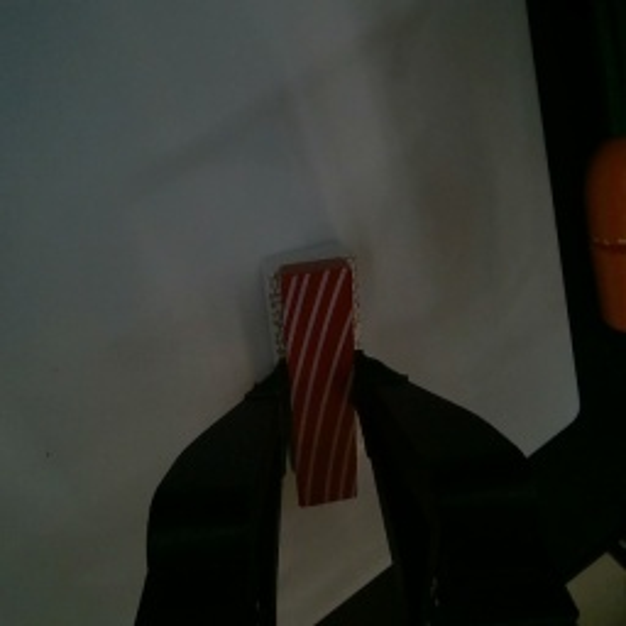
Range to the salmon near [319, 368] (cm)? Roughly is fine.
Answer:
Roughly 14 cm from the viewpoint.
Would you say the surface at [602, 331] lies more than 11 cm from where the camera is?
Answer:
Yes.
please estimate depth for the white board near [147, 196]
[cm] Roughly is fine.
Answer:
Somewhere near 15 cm.
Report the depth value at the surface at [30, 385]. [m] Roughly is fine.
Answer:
That's 0.16 m.
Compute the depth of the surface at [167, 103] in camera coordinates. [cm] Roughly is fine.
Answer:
Approximately 14 cm.
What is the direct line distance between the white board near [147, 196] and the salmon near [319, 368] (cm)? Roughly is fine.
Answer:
My estimate is 8 cm.
